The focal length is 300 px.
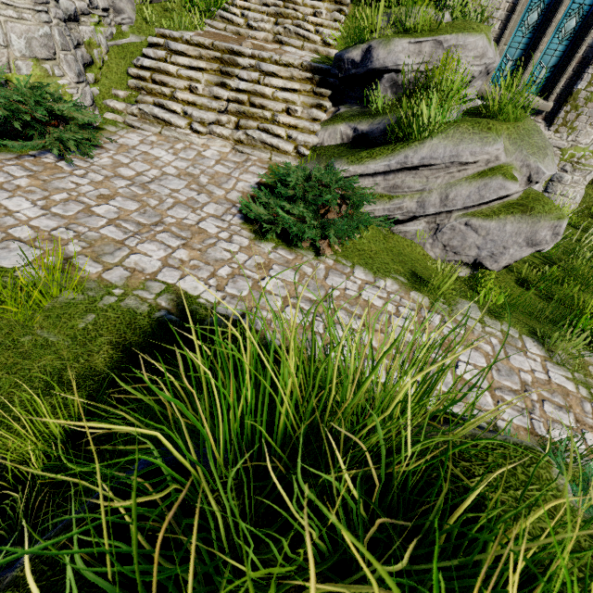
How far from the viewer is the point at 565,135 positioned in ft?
30.9

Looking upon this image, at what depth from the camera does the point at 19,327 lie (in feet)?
8.68

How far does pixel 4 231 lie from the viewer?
144 inches

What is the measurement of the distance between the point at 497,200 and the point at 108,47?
9.44 metres

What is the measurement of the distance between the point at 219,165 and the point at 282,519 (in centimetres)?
636

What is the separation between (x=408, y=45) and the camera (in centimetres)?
583

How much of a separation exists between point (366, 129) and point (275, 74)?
10.1ft

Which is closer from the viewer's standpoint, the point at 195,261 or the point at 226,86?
the point at 195,261

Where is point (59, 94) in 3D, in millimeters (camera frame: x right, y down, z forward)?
(-4382, -3730, 5488)

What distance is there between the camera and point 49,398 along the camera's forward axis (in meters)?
2.40

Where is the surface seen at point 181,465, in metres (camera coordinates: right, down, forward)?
(-0.49, 0.72, 1.26)

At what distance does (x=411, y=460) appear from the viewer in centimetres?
101

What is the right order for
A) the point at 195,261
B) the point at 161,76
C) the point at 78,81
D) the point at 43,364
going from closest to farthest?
the point at 43,364 → the point at 195,261 → the point at 78,81 → the point at 161,76

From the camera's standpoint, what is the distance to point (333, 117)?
272 inches

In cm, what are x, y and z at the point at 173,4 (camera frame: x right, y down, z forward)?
(-339, -808, 820)

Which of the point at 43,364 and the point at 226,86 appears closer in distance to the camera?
the point at 43,364

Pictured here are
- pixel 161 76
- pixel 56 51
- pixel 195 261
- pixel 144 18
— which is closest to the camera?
pixel 195 261

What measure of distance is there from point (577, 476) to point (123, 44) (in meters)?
11.7

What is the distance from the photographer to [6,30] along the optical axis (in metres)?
4.93

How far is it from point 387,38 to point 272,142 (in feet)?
9.68

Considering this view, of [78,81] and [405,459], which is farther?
[78,81]

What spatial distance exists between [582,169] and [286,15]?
34.3 ft

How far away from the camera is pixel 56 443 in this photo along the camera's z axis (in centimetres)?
215
